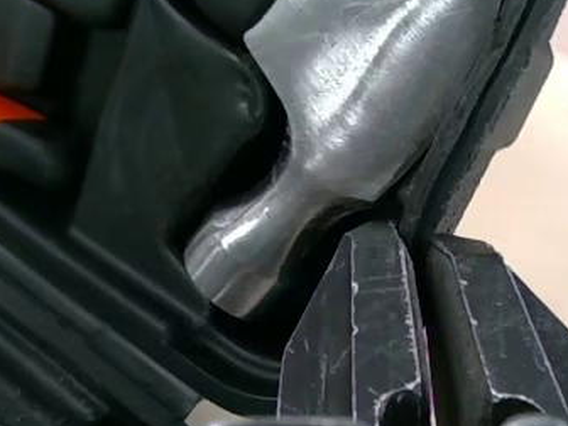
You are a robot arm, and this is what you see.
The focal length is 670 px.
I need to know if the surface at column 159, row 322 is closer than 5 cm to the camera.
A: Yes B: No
B: No
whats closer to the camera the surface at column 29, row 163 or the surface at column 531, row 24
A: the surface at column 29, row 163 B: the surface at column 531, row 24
B: the surface at column 531, row 24
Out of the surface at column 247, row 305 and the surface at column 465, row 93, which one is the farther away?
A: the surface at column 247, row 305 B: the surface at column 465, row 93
A: the surface at column 247, row 305
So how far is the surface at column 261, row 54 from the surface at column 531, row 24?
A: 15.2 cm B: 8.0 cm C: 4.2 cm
C: 4.2 cm
